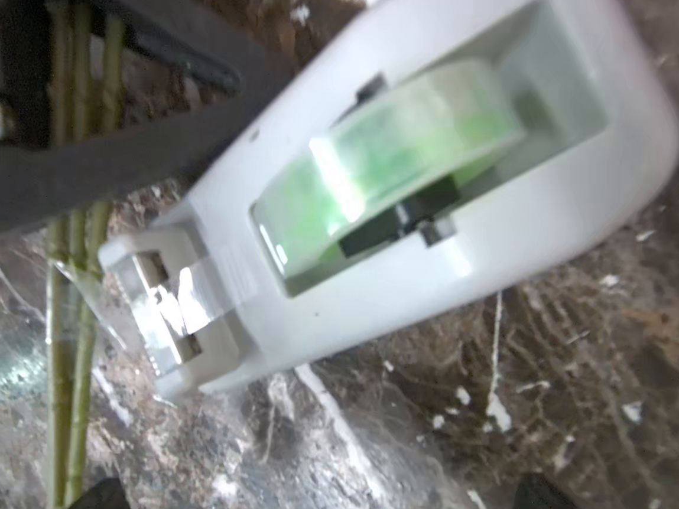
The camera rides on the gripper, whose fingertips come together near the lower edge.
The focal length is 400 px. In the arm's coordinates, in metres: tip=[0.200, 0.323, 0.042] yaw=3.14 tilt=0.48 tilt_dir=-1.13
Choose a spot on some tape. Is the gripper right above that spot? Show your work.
Tape: pixel (429, 166)
Going straight down, the gripper lands at: (343, 440)
Offset right in the image ~ 0.023 m
Offset up in the image ~ 0.066 m
Image right, in the arm's axes = (cos(yaw), sin(yaw)) = (cos(3.14), sin(3.14)) = (-1.000, 0.002)
Image up, in the arm's axes = (-sin(yaw), cos(yaw)) = (-0.002, -1.000)
Move = offset right * image right + offset up * image up = 0.023 * (-1.000, 0.002) + 0.066 * (-0.002, -1.000) = (-0.023, -0.066) m
New position = tip + move = (0.200, 0.323) + (-0.023, -0.066) = (0.177, 0.257) m
Length of the move = sqrt((-0.023)**2 + (-0.066)**2) = 0.070 m
Lined up (within 0.02 m)? 0.070 >= 0.02, so no
